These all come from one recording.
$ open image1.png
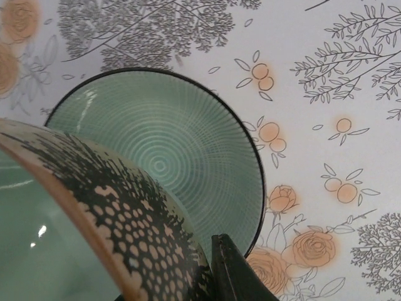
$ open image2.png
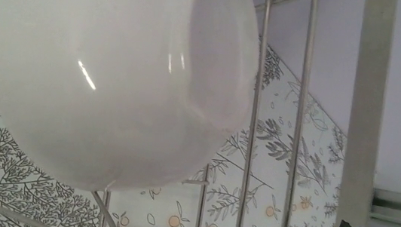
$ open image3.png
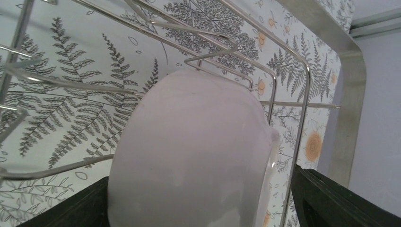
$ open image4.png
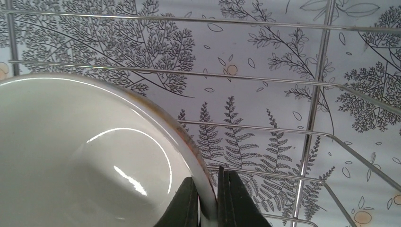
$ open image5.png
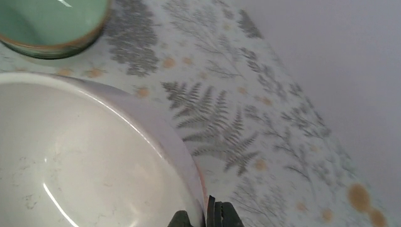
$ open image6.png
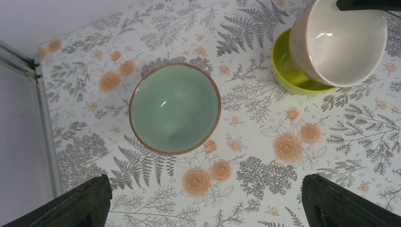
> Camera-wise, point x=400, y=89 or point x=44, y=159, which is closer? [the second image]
point x=44, y=159
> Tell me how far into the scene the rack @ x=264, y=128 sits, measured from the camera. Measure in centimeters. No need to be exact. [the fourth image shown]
15 centimeters
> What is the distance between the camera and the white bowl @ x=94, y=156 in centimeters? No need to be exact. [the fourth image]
13 centimeters
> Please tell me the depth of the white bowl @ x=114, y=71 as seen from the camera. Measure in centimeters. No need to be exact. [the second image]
9 centimeters
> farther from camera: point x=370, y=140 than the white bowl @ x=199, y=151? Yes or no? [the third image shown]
yes
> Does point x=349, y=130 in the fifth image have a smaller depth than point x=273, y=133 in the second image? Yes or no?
no
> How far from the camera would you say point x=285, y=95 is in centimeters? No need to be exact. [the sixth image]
33 centimeters
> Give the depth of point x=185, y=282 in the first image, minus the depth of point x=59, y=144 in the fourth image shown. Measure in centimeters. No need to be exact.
-5 centimeters
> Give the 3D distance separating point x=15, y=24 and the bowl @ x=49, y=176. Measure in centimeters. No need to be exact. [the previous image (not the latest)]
22 centimeters
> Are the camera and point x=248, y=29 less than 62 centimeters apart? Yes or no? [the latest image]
yes
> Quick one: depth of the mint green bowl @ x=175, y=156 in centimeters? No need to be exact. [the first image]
17 centimeters
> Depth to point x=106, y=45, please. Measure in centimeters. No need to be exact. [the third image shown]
15 centimeters
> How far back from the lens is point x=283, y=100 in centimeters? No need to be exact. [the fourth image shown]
15 centimeters
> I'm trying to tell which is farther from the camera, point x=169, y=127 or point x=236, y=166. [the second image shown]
point x=236, y=166
